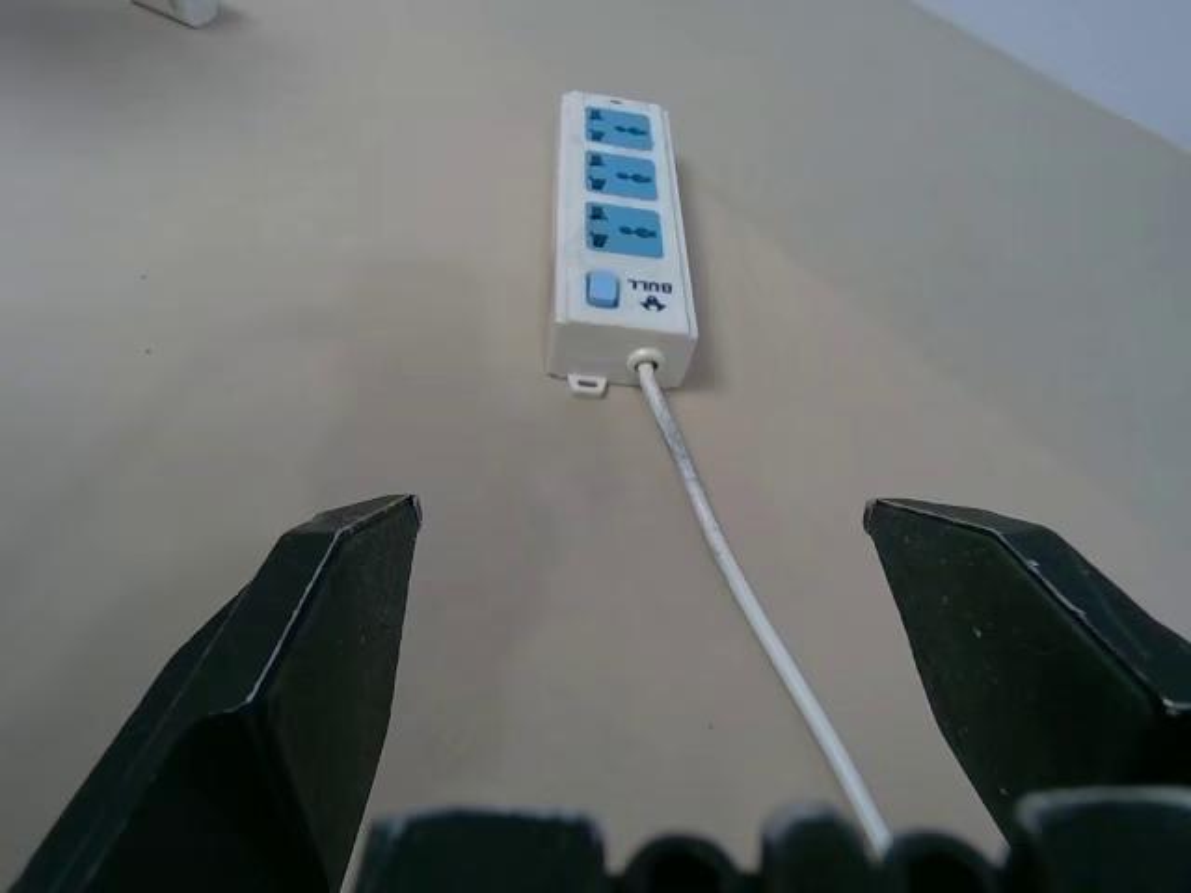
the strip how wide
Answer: 0.060 metres
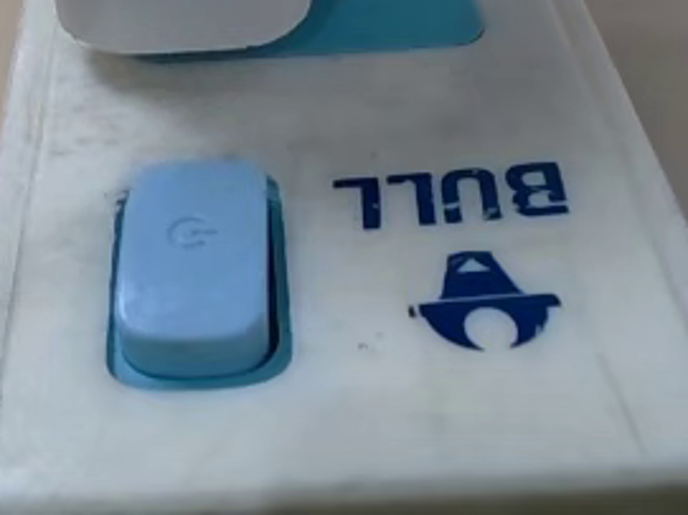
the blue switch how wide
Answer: 0.011 metres
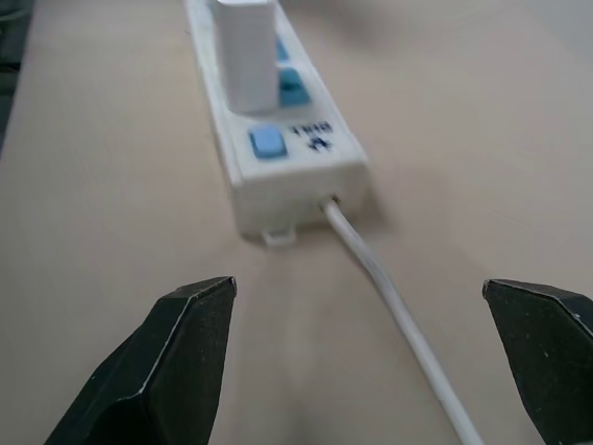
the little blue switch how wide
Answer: 0.014 metres
